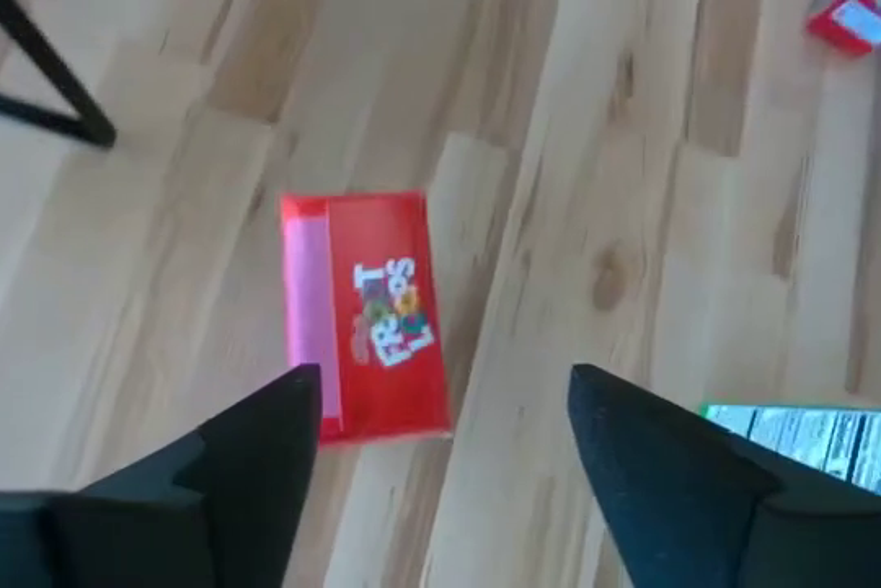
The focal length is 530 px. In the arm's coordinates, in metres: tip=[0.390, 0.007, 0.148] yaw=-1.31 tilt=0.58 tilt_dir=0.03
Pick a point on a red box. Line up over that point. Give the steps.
Red box: pixel (363, 329)
Going straight down, the gripper lands at: (422, 397)
Offset right in the picture ≈ -0.017 m
Offset up in the picture ≈ 0.018 m
Picture right, in the arm's axes = (cos(yaw), sin(yaw)) = (cos(-1.31), sin(-1.31)) = (0.258, -0.966)
Picture up, in the arm's axes = (-sin(yaw), cos(yaw)) = (0.966, 0.258)
Move = offset right · picture right + offset up · picture up = -0.017 · (0.258, -0.966) + 0.018 · (0.966, 0.258) = (0.013, 0.021) m
Goal = tip + move = (0.390, 0.007) + (0.013, 0.021) = (0.403, 0.028) m
Distance to move = √(0.013² + 0.021²) = 0.025 m
Lined up already (within 0.02 m)? 0.025 ≥ 0.02, so no
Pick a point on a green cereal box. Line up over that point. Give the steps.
Green cereal box: pixel (852, 441)
Going straight down, the gripper lands at: (422, 397)
Offset right in the picture ≈ 0.174 m
Offset up in the picture ≈ -0.016 m
Picture right, in the arm's axes = (cos(yaw), sin(yaw)) = (cos(-1.31), sin(-1.31)) = (0.258, -0.966)
Picture up, in the arm's axes = (-sin(yaw), cos(yaw)) = (0.966, 0.258)
Move = offset right · picture right + offset up · picture up = 0.174 · (0.258, -0.966) + (-0.016) · (0.966, 0.258) = (0.029, -0.172) m
Goal = tip + move = (0.390, 0.007) + (0.029, -0.172) = (0.419, -0.165) m
Distance to move = √(0.029² + (-0.172)²) = 0.174 m
Lined up already (within 0.02 m)? 0.174 ≥ 0.02, so no
